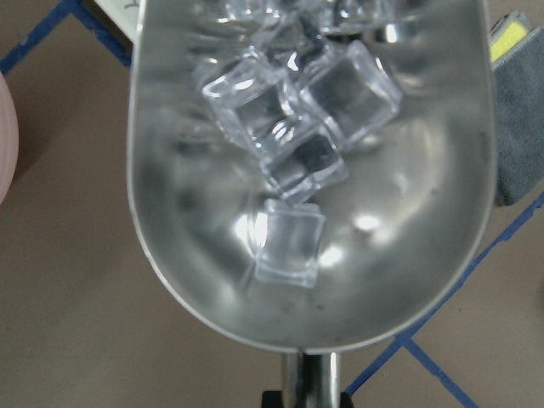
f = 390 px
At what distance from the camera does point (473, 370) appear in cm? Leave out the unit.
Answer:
38.2
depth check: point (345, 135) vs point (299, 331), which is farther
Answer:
point (345, 135)
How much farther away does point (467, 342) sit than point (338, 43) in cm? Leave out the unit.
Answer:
22.2
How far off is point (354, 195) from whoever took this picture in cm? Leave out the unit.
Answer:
14.6
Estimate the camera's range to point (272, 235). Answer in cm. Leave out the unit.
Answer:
13.7
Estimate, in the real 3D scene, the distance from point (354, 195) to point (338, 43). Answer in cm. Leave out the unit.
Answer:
6.1
